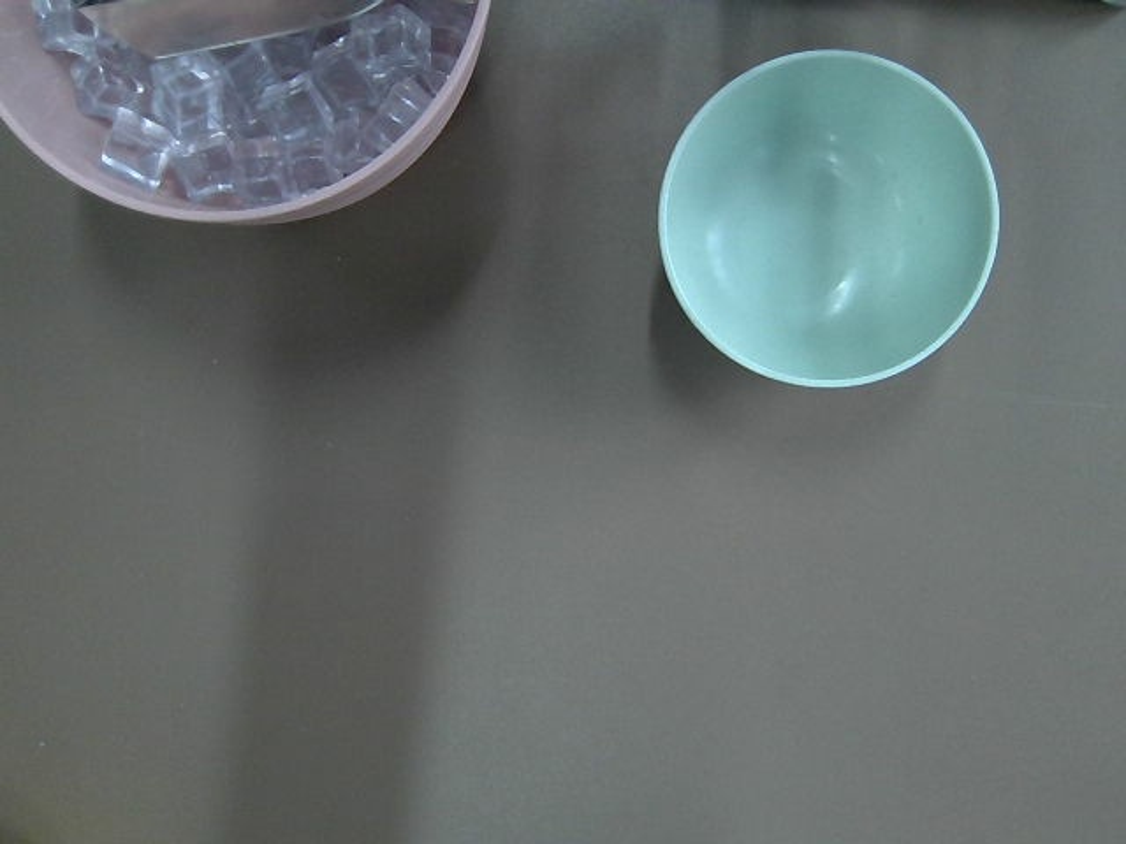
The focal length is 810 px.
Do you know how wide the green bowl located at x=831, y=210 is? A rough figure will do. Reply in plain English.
The physical width of the green bowl located at x=831, y=210 comes out to 14 centimeters.
